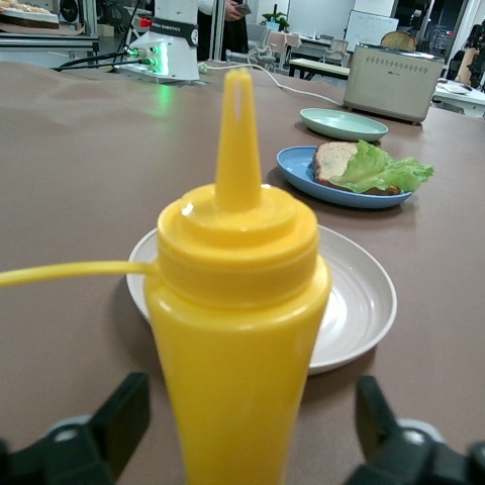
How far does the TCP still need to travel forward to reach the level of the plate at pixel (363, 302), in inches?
5.3 in
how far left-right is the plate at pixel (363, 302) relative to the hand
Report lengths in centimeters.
7.5 cm to the right
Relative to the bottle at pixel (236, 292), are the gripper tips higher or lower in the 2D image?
lower
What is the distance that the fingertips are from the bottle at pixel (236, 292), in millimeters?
98 mm
